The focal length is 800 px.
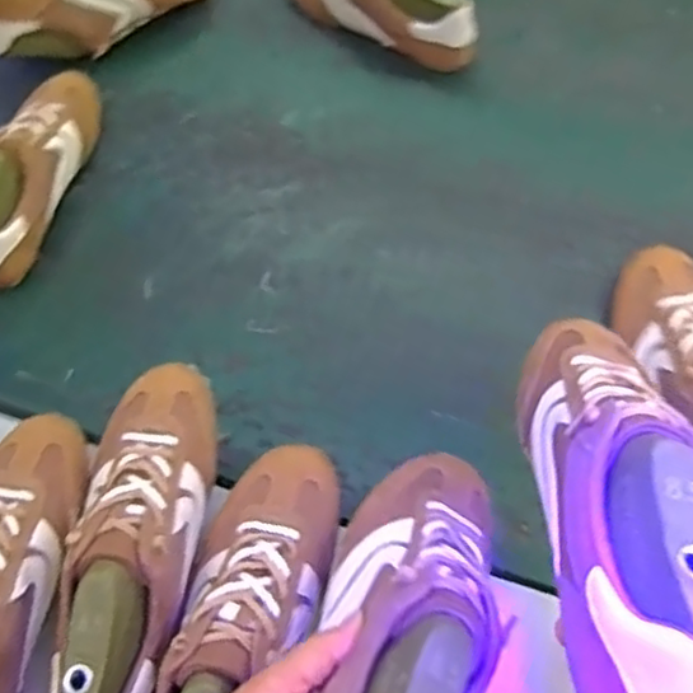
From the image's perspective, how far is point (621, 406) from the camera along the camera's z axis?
1.294ft

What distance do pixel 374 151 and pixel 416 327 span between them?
0.748 feet

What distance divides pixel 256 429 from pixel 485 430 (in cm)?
19.4

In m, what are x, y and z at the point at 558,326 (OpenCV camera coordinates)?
(0.134, -0.014, 0.510)

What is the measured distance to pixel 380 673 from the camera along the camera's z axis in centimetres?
42.1

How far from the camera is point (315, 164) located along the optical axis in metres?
0.843

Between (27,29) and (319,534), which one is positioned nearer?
(319,534)

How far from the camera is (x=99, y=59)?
92.0 cm

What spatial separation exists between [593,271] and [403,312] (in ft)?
0.608

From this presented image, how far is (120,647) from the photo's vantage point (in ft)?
1.660

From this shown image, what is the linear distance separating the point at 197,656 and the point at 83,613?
7.4 cm

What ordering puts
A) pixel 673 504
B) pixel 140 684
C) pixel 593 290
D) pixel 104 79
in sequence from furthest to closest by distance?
pixel 104 79 > pixel 593 290 > pixel 140 684 > pixel 673 504

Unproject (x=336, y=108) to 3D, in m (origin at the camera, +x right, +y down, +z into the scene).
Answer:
(-0.011, -0.264, 0.869)

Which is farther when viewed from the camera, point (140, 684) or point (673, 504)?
point (140, 684)

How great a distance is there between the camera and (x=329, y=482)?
1.912 feet

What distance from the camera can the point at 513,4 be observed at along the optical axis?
0.973 meters

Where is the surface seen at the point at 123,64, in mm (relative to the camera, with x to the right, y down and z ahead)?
(-262, -334, 921)

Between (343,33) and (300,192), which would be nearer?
(300,192)

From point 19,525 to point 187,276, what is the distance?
0.939ft

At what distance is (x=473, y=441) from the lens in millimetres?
680

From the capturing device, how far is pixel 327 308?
0.749 meters

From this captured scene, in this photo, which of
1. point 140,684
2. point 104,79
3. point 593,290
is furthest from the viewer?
point 104,79

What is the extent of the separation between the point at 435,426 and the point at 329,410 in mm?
92
